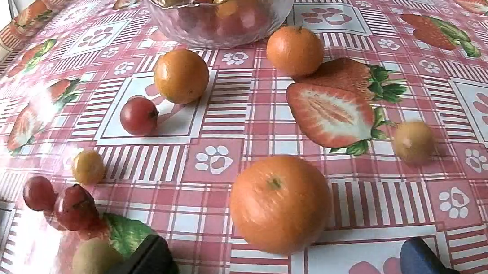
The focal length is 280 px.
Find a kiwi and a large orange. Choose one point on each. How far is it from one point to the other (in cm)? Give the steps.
Kiwi: at (94, 256), depth ≈ 8.9 cm
Large orange: at (279, 197), depth ≈ 9.5 cm
Offset in the image plane ≈ 8.0 cm
Depth offset = 9.5 - 8.9 = 0.6 cm
Straight-line distance = √(offset in the image plane² + depth offset²) = √(8.0² + 0.6²) = 8.0 cm
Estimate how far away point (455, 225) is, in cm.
11.9
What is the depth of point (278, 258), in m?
0.113
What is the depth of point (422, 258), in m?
0.088
